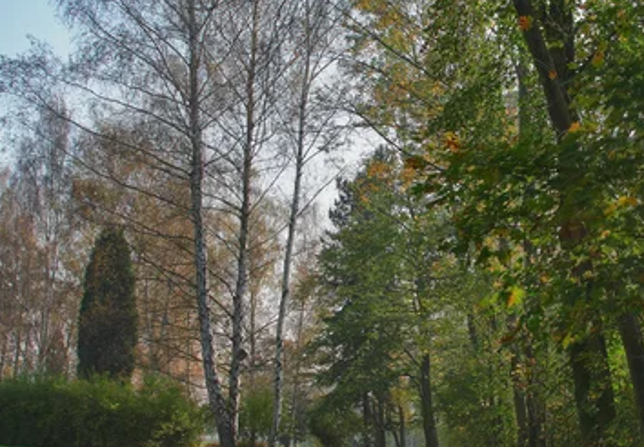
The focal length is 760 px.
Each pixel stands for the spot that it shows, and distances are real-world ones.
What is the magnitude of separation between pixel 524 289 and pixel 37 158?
713 inches

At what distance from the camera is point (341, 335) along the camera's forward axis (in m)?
30.3

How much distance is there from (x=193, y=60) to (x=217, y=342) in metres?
14.8

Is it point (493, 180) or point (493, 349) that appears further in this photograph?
point (493, 349)

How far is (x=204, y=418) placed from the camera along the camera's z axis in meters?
22.1

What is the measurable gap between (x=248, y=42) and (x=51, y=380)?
34.0ft

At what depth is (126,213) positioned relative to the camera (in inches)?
1028

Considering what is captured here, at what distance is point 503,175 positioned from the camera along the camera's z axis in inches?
182

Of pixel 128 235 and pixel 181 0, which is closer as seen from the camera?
pixel 181 0

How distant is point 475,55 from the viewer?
427 inches

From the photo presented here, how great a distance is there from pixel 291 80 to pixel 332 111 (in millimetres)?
1466

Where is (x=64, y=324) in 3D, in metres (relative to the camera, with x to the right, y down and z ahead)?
(-12.47, 4.97, 38.73)

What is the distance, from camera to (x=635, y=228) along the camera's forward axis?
4.58m

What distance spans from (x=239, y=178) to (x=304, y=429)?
1736 cm

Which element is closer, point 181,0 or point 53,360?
point 181,0

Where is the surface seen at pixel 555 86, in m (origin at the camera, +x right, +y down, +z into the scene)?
(2.41, -1.42, 7.71)

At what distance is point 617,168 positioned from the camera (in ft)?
14.8

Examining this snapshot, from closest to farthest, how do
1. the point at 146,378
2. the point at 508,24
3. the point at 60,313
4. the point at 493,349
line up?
the point at 508,24 < the point at 493,349 < the point at 146,378 < the point at 60,313

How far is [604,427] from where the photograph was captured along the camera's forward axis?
335 inches

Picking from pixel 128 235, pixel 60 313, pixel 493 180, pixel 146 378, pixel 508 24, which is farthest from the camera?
pixel 60 313

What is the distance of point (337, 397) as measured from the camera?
2924 centimetres

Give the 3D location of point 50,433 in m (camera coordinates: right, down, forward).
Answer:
(-7.11, 5.55, 20.81)

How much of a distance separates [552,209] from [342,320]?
25071 mm
